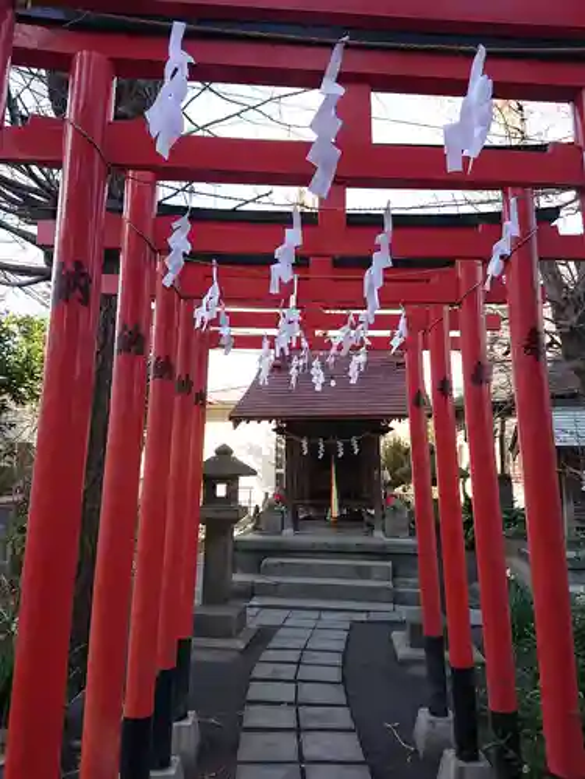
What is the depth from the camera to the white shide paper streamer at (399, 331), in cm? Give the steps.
Edges: (406, 316), (391, 353)
True size parallel to the image plane: about 37.0 cm
Apparent size = sqrt((406 - 391)^2 + (353 - 316)^2) = 40 px
Focal length: about 560 px
Depth = focal length * true size / apparent size = 560 * 37.0 / 40 = 518.0 cm
